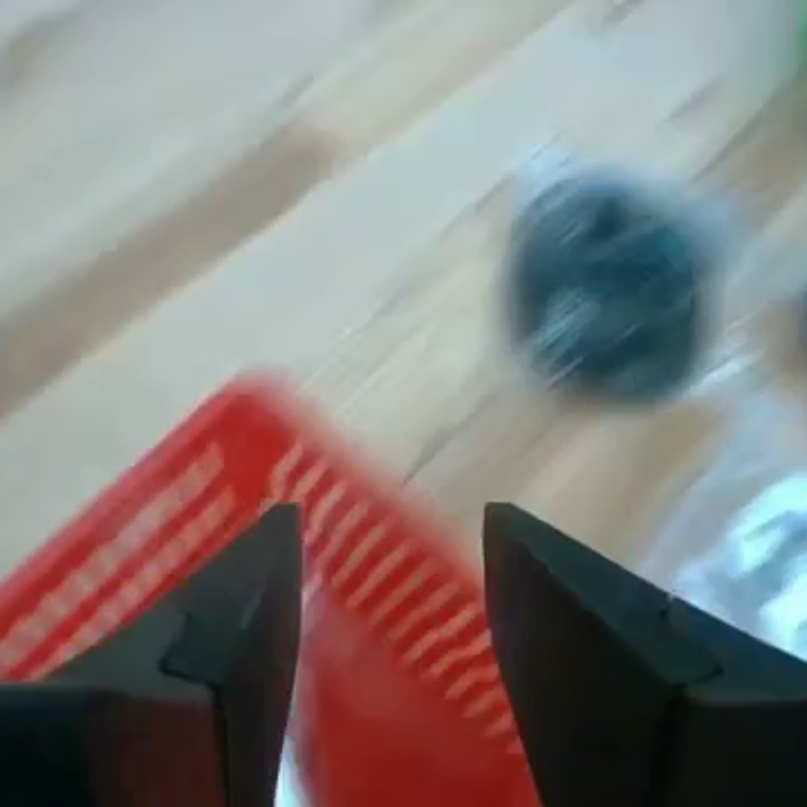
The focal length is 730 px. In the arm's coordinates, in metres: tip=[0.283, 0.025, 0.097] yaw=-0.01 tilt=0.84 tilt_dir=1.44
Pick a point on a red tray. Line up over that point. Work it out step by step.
Red tray: at (404, 727)
Spot straight below the gripper: (325, 653)
Offset right in the picture ≈ 0.021 m
Offset up in the picture ≈ -0.018 m
Picture right, in the arm's axes = (cos(yaw), sin(yaw)) = (cos(-0.01), sin(-0.01)) = (1.000, -0.010)
Picture up, in the arm's axes = (-sin(yaw), cos(yaw)) = (0.010, 1.000)
Move = offset right × picture right + offset up × picture up = 0.021 × (1.000, -0.010) + (-0.018) × (0.010, 1.000) = (0.021, -0.018) m
New position = tip + move = (0.283, 0.025) + (0.021, -0.018) = (0.304, 0.007) m
Length of the move = √(0.021² + (-0.018)²) = 0.028 m
Already lined up (within 0.02 m)? 0.028 ≥ 0.02, so no
